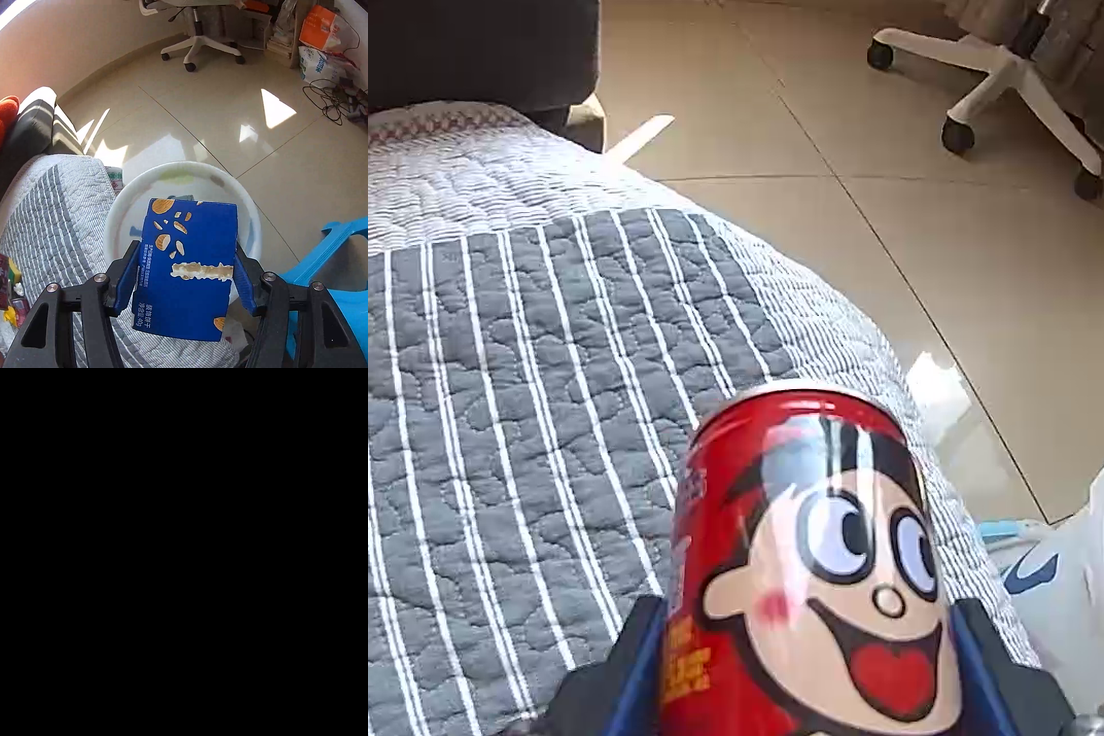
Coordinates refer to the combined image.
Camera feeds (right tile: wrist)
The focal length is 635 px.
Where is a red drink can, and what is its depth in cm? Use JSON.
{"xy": [820, 632], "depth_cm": 9.1}
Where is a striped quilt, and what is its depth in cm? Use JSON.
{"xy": [473, 383], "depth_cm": 25.5}
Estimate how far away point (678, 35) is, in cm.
102.6
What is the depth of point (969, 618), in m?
0.105
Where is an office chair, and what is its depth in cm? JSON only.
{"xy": [1019, 43], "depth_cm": 106.4}
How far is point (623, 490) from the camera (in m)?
0.254
